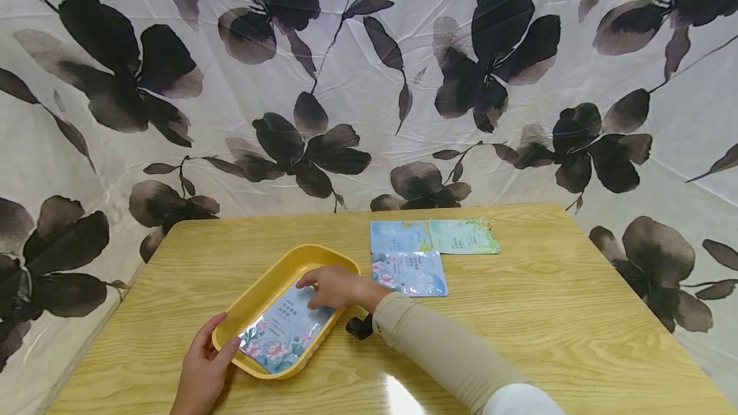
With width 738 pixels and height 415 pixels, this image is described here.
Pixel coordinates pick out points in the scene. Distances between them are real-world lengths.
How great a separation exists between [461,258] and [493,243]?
3.62 inches

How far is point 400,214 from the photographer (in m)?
0.72

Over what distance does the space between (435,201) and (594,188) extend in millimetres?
351

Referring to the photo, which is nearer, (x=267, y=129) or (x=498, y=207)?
(x=267, y=129)

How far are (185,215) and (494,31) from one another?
0.80m

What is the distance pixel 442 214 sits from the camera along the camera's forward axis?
724 mm

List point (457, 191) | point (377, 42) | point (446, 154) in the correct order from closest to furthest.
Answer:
point (377, 42) < point (446, 154) < point (457, 191)

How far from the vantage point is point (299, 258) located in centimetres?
61.0

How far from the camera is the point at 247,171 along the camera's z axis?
2.038 ft

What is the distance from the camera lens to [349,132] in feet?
1.86

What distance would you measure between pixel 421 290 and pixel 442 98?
41.7cm

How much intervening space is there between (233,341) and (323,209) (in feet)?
1.24

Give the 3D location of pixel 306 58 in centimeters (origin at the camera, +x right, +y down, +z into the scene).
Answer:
(-12.1, -27.7, 47.2)

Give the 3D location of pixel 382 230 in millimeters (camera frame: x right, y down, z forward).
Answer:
(8, 65, 664)

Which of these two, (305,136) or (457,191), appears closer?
(305,136)

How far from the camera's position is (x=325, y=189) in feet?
2.20

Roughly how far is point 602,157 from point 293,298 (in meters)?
0.71

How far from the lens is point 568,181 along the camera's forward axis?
67.9 cm

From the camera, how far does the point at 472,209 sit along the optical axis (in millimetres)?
743

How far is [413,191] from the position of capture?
0.69 m

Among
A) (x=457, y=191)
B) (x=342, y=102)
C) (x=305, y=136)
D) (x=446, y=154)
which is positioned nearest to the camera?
(x=342, y=102)

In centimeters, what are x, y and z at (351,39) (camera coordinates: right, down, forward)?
(-4.3, -29.6, 44.7)

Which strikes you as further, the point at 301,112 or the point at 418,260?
the point at 418,260
